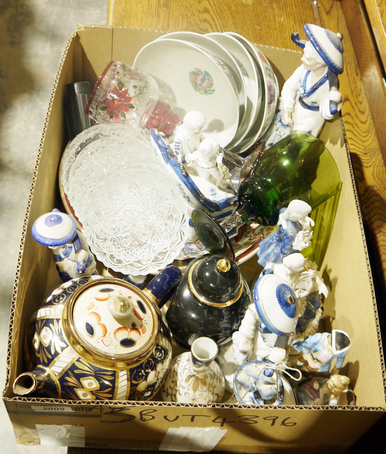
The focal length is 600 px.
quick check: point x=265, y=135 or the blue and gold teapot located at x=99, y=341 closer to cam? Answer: Pretty sure it's the blue and gold teapot located at x=99, y=341.
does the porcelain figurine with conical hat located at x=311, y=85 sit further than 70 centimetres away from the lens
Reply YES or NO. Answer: YES
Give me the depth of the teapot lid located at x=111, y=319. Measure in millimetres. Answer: Roughly 682 millimetres.
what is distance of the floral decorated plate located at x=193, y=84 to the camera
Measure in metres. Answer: I'd say 0.943 metres.
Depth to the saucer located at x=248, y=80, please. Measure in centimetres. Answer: Around 91.7 centimetres.
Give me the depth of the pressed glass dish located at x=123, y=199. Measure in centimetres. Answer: Depth: 82.6 centimetres.
